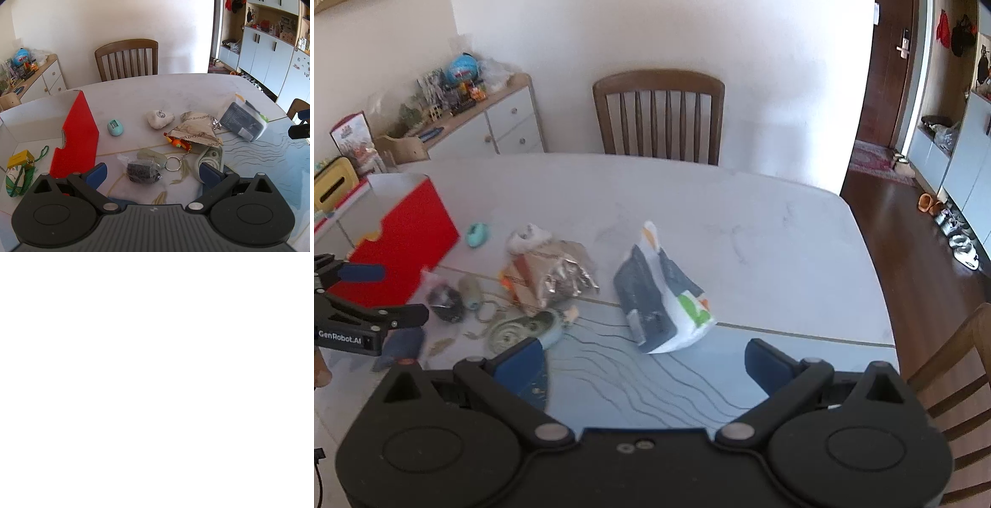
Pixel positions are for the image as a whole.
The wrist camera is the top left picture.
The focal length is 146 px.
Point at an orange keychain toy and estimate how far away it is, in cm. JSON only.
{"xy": [178, 144], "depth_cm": 25.2}
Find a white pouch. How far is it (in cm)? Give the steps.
Position in the image: (160, 119)
Endpoints: (148, 122), (172, 114)
Apparent size = √((172 - 148)² + (122 - 114)²) = 25 px
Actual size ≈ 5.3 cm
Distance from the camera = focal length · actual size / apparent size = 146 · 5.3 / 25 = 31.0 cm
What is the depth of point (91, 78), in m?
1.056
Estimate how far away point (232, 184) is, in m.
0.077
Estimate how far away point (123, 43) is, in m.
0.868
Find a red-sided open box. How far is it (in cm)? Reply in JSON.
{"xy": [75, 135], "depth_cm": 18.5}
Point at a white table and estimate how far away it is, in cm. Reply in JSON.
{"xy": [174, 89], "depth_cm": 41.1}
